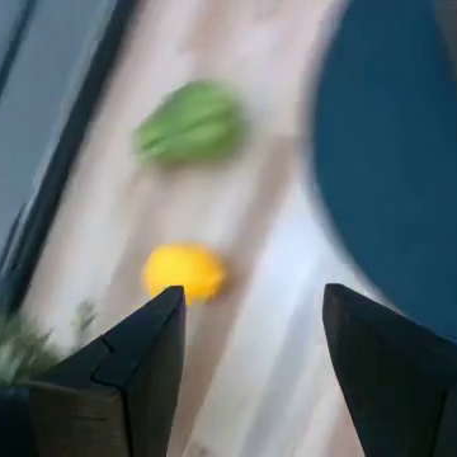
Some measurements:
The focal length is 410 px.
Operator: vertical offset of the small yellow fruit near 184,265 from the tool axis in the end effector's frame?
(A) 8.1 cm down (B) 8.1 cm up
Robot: A
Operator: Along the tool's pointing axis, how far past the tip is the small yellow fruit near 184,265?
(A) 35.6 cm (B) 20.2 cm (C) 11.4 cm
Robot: B
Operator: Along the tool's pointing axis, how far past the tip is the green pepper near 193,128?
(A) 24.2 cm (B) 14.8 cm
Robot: A
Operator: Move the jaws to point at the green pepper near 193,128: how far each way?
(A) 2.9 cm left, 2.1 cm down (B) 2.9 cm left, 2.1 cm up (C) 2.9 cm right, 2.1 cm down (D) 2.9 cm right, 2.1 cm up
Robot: B
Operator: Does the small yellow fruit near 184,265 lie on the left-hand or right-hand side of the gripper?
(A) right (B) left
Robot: B
